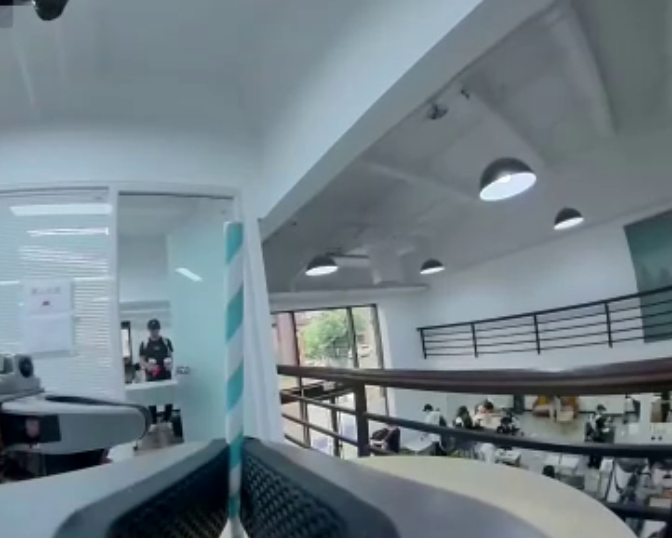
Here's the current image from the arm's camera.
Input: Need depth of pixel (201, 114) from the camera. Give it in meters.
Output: Looks like 2.068 meters.
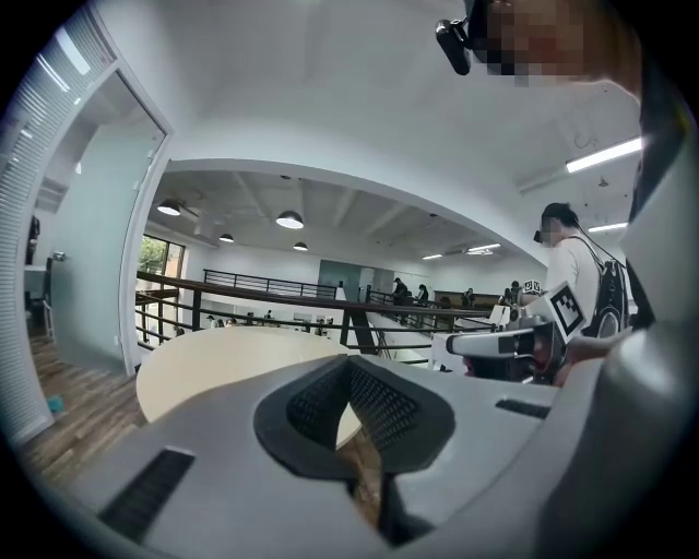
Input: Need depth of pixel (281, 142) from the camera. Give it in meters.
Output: Looks like 1.265 meters.
